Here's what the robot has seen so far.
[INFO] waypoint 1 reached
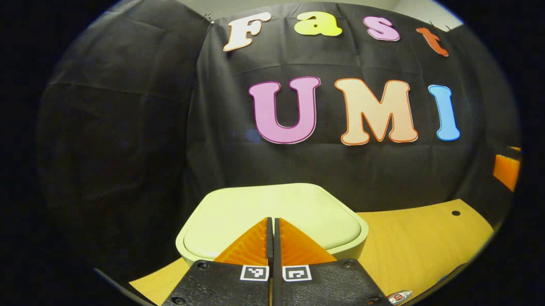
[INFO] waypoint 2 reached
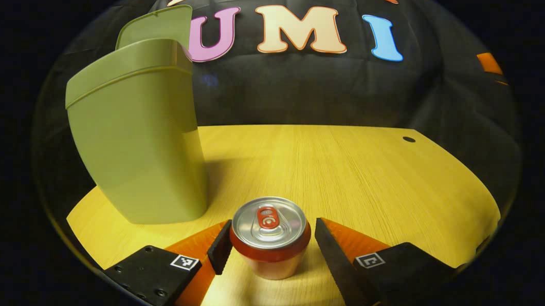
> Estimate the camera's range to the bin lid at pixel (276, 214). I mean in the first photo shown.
19.2cm
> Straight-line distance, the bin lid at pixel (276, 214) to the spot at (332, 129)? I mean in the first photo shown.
50.2cm
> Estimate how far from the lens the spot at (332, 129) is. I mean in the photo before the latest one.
59.8cm
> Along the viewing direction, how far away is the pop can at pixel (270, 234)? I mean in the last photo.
10.2cm
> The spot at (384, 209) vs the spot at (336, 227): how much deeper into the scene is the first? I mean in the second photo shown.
9.8cm
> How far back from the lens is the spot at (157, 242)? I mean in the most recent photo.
17.6cm
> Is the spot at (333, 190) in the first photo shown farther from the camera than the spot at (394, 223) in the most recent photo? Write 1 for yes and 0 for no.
1
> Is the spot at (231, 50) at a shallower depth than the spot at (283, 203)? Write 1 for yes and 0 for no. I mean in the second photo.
0
